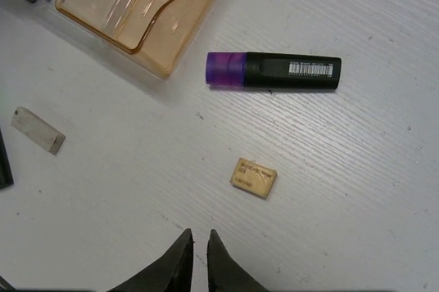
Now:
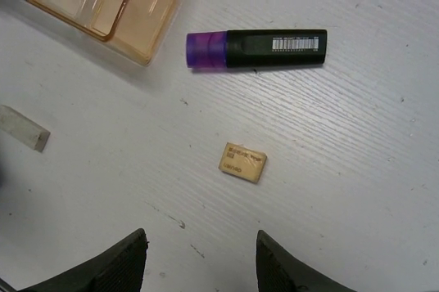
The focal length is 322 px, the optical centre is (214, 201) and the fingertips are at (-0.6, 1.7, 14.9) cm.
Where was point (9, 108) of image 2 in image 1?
[27, 110]
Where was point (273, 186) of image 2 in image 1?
[282, 203]
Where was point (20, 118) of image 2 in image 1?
[37, 120]
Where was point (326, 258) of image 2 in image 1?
[329, 276]
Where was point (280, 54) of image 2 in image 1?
[296, 77]
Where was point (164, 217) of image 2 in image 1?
[172, 226]
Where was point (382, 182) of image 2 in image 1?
[387, 205]
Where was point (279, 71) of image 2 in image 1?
[293, 94]
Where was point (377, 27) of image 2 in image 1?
[388, 59]
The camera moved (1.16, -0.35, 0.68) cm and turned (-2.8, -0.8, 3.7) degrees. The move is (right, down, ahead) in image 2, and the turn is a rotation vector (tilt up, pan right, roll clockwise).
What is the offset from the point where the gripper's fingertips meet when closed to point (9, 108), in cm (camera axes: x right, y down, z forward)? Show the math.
Match in image 1: (27, 110)
Lens distortion: small, but the point shifts too little to triangulate reliably
Estimated depth: about 30.3 cm
Right of the camera: about -19.5 cm
Down from the camera: about -8.9 cm
Offset = (right, down, depth) - fingertips = (-19.5, -8.9, 30.3) - (-0.6, 1.7, 14.9) = (-18.9, -10.6, 15.4) cm
Between the fingers? no
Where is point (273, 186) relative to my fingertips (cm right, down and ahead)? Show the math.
Match in image 1: (282, 203)
Lens distortion: small
Without the rotation = (282, 203) rotated by (2.8, 0.8, -3.7) degrees = (286, 183)
Disparity in x = 286 - 273 = 13 px
Pixels from centre = 286 - 214 = 72 px
Depth = (focal length * move right - pixels from centre * move ahead) / disparity = (322 * 1.16 - 72 * 0.68) / 13 = (373.52 - 48.96) / 13 = 324.56 / 13 = 25.0 cm
Right of the camera = (x - centre x) * depth / focal length = (273 - 214) * 25.0 / 322 = 4.6 cm
Down from the camera = (y - centre y) * depth / focal length = (186 - 201) * 25.0 / 322 = -1.2 cm
Offset = (right, down, depth) - fingertips = (4.6, -1.2, 25.0) - (-0.6, 1.7, 14.9) = (5.2, -2.9, 10.1) cm
Between the fingers? no
